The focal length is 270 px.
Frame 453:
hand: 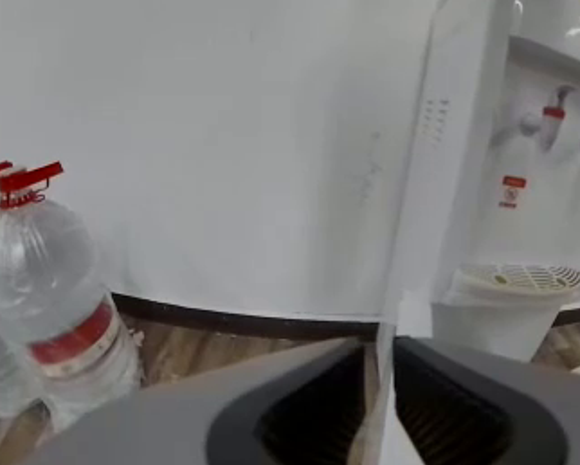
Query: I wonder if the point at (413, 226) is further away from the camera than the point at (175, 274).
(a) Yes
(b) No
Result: b
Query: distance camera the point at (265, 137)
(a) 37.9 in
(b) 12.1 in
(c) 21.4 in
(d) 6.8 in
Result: c
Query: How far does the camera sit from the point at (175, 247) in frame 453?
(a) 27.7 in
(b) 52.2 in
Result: a
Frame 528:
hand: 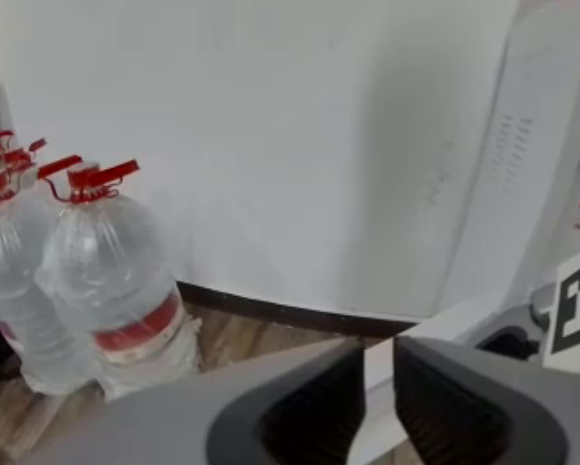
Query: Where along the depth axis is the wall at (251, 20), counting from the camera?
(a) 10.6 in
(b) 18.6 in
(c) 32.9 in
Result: b
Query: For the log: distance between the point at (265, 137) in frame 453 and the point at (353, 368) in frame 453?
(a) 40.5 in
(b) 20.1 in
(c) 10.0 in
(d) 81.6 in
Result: b
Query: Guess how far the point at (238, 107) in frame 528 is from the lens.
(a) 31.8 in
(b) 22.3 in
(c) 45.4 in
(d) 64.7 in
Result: b
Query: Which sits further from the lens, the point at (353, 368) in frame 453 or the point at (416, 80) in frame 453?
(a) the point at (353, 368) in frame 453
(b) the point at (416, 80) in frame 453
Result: b
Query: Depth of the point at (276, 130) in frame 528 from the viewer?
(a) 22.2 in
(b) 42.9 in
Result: a
